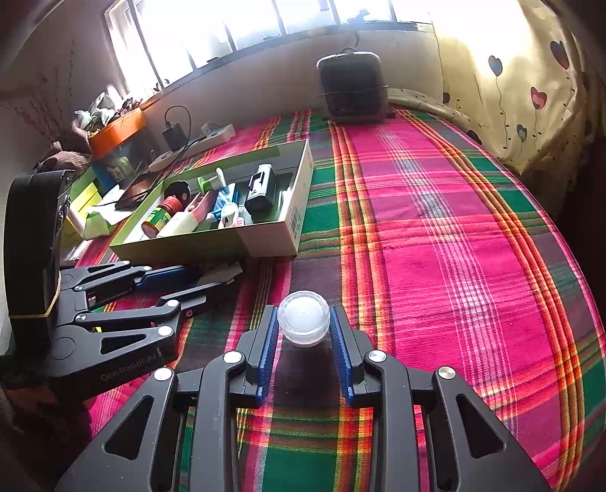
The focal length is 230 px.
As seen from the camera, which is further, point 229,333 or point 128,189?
point 128,189

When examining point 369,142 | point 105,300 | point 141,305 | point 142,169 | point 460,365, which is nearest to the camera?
point 460,365

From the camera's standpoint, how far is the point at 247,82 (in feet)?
1.595

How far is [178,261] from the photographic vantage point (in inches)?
8.32

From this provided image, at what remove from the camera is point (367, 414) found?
0.095 metres

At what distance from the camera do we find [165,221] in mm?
246

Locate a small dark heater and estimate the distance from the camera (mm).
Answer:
(354,89), 309 mm

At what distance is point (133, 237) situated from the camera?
261 mm

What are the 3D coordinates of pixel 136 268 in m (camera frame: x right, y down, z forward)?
(-0.135, 0.011, 0.155)

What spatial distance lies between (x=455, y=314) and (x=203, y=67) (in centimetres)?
75.6

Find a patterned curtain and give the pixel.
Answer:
[530,94]

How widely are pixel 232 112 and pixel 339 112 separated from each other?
1.189 feet

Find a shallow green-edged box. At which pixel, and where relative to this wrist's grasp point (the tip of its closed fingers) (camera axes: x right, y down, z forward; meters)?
(265, 242), offset (-0.028, -0.045, 0.043)

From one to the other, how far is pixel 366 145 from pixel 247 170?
16.5cm

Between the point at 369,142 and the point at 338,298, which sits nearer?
the point at 338,298

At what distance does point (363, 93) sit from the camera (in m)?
0.311

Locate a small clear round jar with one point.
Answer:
(303, 321)

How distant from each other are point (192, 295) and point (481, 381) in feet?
0.608

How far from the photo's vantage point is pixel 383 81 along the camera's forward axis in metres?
0.289

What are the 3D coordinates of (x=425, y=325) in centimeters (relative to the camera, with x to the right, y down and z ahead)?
(7.2, 4.2, 11.7)

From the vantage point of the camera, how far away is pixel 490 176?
0.186 metres
